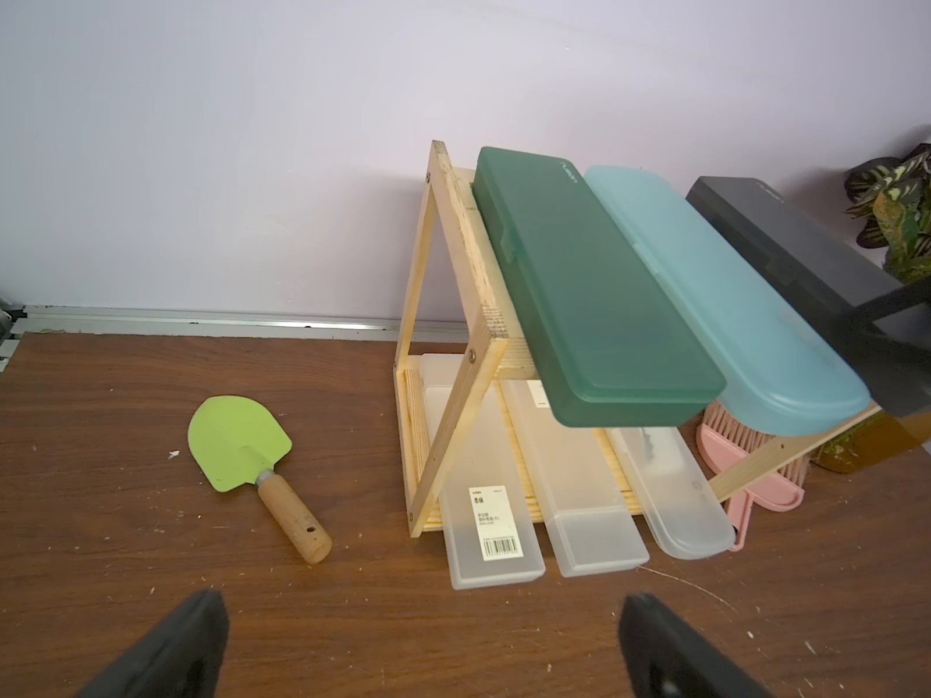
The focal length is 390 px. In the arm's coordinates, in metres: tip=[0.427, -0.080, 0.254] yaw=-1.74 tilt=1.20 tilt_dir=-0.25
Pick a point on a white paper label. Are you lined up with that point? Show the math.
White paper label: pixel (496, 523)
Spot straight below the gripper: (358, 692)
Gap right in the image ≈ 0.093 m
Gap up in the image ≈ 0.096 m
Image right, in the arm's axes = (cos(yaw), sin(yaw)) = (cos(-1.74), sin(-1.74)) = (-0.168, -0.986)
Image up, in the arm's axes = (-sin(yaw), cos(yaw)) = (0.986, -0.168)
Move = gap right * image right + gap up * image up = 0.093 * (-0.168, -0.986) + 0.096 * (0.986, -0.168) = (0.079, -0.108) m
Target = tip + move = (0.427, -0.080) + (0.079, -0.108) = (0.506, -0.188) m
Distance to move = sqrt(0.079^2 + (-0.108)^2) = 0.134 m
Lined up (within 0.02 m)? 0.134 >= 0.02, so no
